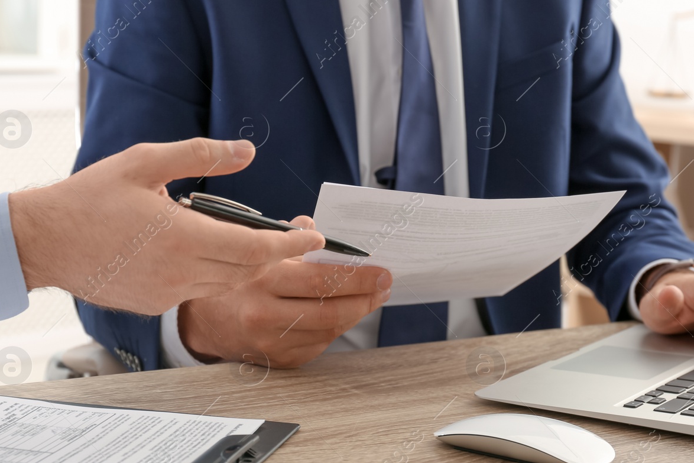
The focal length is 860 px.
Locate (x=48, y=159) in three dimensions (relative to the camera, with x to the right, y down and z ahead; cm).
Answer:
(-110, -26, 322)

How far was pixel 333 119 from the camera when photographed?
3.77 ft

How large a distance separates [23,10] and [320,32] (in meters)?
2.63

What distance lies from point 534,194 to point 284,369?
1.80 feet

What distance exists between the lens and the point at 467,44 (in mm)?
1235

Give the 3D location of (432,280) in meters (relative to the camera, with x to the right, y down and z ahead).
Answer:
(0.09, 0.05, 0.92)

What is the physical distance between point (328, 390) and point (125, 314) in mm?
326

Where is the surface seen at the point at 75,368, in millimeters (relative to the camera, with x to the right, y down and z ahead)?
(-342, 173, 1094)

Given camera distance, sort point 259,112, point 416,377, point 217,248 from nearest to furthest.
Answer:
point 217,248, point 416,377, point 259,112

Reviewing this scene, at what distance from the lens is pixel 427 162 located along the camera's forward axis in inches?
45.8

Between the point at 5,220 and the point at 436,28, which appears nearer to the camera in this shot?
the point at 5,220

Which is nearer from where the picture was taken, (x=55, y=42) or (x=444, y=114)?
(x=444, y=114)

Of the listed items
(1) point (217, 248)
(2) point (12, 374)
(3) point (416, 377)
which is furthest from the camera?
(2) point (12, 374)

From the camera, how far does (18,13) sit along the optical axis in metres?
3.41

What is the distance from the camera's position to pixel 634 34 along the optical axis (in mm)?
3304

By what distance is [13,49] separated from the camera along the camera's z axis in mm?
3430

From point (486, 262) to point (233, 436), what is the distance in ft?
1.17

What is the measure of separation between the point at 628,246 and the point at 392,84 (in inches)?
16.0

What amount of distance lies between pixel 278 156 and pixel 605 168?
0.53 m

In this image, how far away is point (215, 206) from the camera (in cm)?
73

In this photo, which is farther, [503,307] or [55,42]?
[55,42]

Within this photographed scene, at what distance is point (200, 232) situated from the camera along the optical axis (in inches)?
26.2

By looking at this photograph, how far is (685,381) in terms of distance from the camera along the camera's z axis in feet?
2.75
